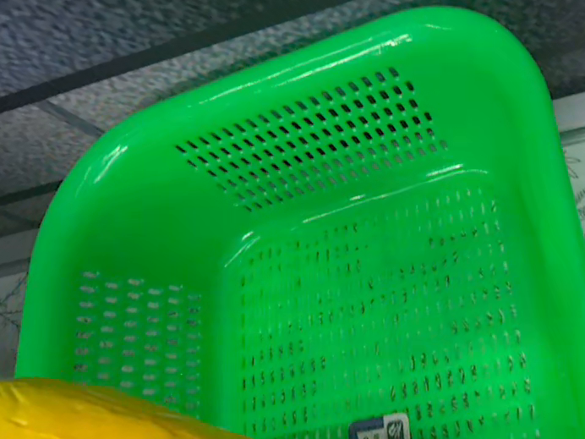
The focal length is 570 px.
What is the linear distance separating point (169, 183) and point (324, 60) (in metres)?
0.119

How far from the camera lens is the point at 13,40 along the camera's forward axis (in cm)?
32.9

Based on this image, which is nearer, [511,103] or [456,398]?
[511,103]

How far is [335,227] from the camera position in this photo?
0.355 m

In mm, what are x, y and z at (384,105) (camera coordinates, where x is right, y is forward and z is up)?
(48, 291, 55)

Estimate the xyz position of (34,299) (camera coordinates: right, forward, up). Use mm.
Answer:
(-114, 323, -34)

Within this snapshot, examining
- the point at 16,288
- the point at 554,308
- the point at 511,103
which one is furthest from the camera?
the point at 16,288

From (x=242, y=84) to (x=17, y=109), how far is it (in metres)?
0.149

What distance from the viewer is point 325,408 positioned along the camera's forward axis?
1.079 feet

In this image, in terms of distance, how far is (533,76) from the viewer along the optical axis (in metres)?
0.212

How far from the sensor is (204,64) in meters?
0.336

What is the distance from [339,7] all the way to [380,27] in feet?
0.113

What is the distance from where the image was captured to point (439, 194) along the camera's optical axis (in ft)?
1.055

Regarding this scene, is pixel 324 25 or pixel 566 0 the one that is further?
pixel 324 25

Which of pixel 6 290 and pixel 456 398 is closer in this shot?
pixel 456 398

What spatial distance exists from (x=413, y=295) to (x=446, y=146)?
0.263ft

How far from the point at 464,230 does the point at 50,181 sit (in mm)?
292

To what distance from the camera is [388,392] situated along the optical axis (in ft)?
1.018

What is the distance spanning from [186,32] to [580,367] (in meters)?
0.241

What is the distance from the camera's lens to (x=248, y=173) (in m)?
0.345

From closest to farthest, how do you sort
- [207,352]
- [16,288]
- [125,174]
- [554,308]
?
1. [554,308]
2. [125,174]
3. [207,352]
4. [16,288]

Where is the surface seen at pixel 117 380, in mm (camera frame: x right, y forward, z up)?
(-81, 335, -74)

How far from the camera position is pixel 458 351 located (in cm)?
29.4
